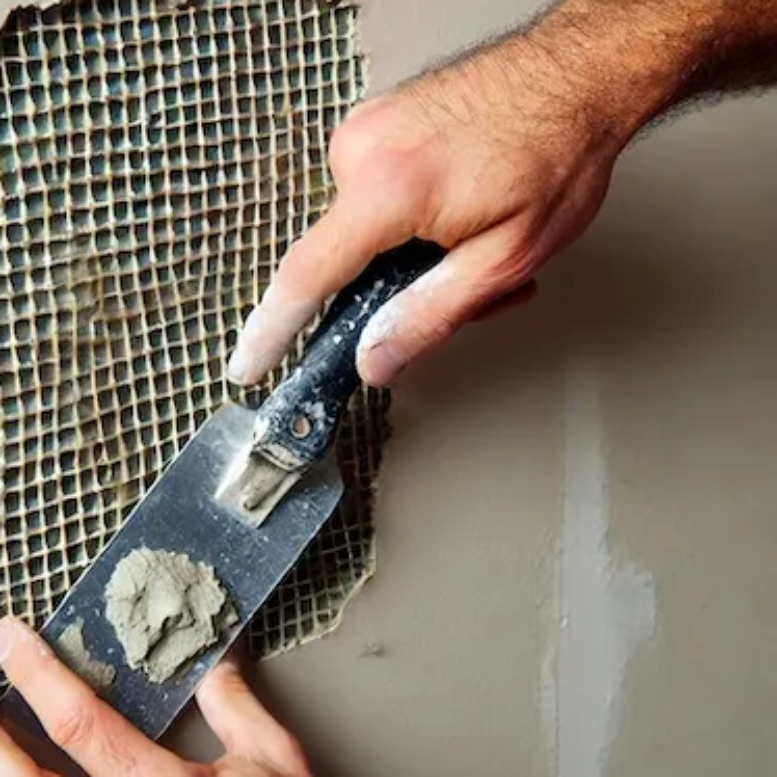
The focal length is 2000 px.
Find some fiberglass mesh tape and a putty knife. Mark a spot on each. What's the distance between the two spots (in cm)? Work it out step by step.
Fiberglass mesh tape: at (98, 291), depth: about 75.3 cm
Putty knife: at (239, 499), depth: about 75.2 cm
Gap in the image plane: about 9.4 cm
Depth gap = 75.3 - 75.2 = 0.1 cm
Total distance = sqrt(gap in the image plane^2 + depth gap^2) = sqrt(9.4^2 + 0.1^2) = 9.4 cm
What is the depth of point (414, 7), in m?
0.797
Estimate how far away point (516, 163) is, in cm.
71.3
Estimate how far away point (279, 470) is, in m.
0.747
